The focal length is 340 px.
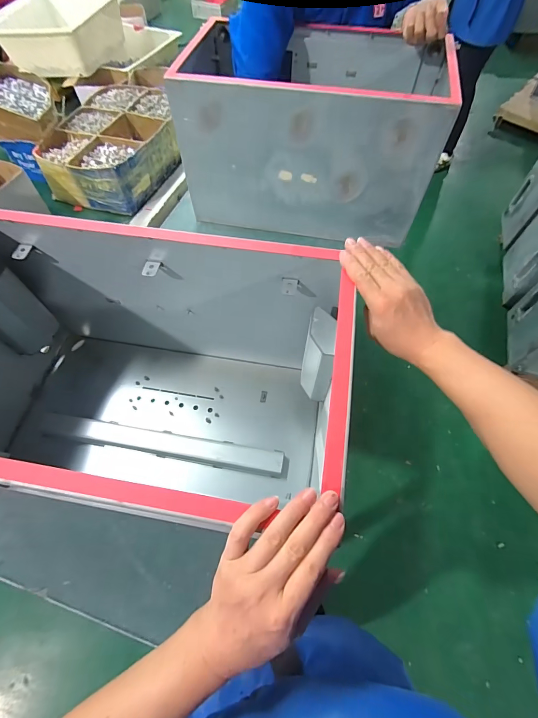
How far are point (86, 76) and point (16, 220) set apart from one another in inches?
37.06

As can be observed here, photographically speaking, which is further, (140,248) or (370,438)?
(370,438)

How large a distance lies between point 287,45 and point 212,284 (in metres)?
0.64

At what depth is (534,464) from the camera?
26.4cm

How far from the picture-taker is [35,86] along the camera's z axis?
86.3 cm

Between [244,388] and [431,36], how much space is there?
764mm

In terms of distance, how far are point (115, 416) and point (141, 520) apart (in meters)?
0.19

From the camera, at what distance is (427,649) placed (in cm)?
102.4

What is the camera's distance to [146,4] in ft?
4.95

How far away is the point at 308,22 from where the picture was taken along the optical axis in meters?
0.74

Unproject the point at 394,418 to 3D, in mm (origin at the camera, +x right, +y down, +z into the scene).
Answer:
(490, 231, 1325)

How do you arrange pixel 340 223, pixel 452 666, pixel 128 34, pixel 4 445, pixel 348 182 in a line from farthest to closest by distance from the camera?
pixel 128 34
pixel 452 666
pixel 340 223
pixel 348 182
pixel 4 445

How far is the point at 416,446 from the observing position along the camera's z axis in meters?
1.29

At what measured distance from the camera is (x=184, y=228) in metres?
0.88

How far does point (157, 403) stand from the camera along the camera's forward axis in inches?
24.92

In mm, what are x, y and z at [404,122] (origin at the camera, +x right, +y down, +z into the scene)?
(239, -418, 598)

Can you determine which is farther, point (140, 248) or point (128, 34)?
point (128, 34)

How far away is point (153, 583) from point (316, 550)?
0.38m

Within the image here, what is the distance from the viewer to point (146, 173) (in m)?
0.89

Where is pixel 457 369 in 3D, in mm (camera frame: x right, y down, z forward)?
(179, 10, 322)

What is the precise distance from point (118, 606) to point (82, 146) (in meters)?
1.02

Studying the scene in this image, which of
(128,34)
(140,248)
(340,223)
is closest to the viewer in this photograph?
(140,248)

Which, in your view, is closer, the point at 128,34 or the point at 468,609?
the point at 468,609
